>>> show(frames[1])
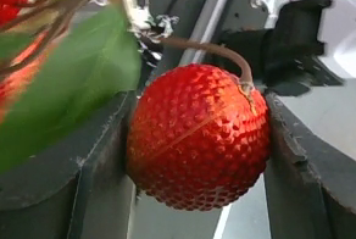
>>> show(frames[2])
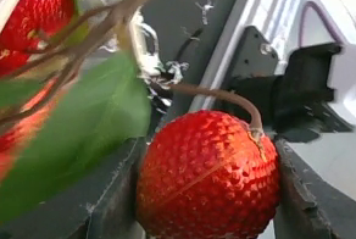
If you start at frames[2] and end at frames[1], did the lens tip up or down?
down
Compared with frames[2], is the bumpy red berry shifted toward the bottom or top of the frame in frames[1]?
top
